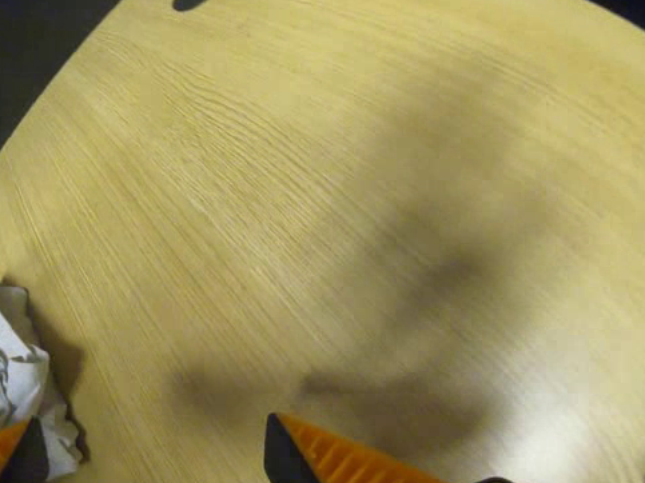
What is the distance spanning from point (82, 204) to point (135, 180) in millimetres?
64

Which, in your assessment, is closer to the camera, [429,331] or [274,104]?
[429,331]

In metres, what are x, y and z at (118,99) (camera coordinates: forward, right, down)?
(0.363, -0.189, -0.163)

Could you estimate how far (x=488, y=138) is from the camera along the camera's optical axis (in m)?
0.221

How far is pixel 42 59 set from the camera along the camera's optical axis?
16.54 inches

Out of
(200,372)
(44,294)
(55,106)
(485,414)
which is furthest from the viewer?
(55,106)

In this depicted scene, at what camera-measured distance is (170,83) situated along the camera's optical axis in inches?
13.34

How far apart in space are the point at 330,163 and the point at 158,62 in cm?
23.8

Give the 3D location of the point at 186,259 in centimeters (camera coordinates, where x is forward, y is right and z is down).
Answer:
(26.3, -8.7, 1.3)

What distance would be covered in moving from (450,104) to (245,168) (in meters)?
0.141

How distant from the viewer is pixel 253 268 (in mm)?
244

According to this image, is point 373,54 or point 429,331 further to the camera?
point 373,54

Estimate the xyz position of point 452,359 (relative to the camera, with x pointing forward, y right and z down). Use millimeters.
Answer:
(190, 65, 59)

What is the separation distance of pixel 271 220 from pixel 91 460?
8.75 inches

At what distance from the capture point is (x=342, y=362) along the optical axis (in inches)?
8.14

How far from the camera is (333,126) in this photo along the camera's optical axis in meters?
0.260

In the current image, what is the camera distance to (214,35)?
13.48 inches

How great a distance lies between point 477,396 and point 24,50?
1.970 ft

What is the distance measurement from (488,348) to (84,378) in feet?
0.853

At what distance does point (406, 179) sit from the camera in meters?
0.230

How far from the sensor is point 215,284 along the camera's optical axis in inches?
9.79

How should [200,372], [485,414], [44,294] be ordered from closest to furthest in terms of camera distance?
1. [485,414]
2. [200,372]
3. [44,294]

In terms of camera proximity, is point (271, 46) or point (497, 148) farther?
point (271, 46)
